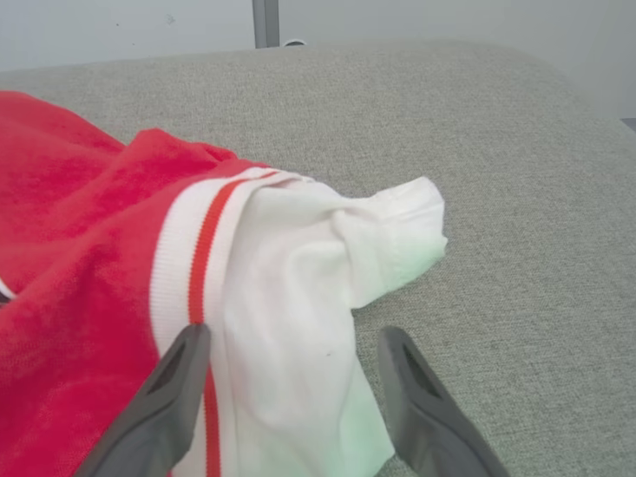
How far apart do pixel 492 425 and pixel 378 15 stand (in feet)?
2.015

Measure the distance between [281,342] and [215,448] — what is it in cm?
3.1

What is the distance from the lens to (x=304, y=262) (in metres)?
0.124

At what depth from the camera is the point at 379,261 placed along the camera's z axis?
127 millimetres

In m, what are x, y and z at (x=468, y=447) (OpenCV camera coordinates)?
(0.025, 0.035, 0.070)

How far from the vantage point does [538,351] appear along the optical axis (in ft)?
0.544

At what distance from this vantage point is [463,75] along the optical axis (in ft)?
1.092

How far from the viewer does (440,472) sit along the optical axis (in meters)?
0.069

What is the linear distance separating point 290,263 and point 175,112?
7.20 inches

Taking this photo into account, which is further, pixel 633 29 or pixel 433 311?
pixel 633 29

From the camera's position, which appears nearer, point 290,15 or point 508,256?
point 508,256

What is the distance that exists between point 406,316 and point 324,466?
0.243ft

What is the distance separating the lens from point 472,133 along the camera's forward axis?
269 mm

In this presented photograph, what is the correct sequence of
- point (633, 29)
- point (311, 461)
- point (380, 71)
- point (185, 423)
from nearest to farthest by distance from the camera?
point (185, 423)
point (311, 461)
point (380, 71)
point (633, 29)

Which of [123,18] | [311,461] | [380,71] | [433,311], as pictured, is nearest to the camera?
[311,461]

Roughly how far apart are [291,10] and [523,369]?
584 millimetres

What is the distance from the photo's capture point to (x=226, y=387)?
4.18 inches

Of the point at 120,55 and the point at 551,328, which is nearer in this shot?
the point at 551,328

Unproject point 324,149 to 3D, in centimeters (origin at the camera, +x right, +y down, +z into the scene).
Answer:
(0.3, -5.0, 24.3)

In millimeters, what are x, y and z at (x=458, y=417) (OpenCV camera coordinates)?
(25, 32, 77)

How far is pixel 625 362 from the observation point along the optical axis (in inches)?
6.61

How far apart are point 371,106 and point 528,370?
18.7 centimetres

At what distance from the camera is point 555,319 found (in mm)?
177
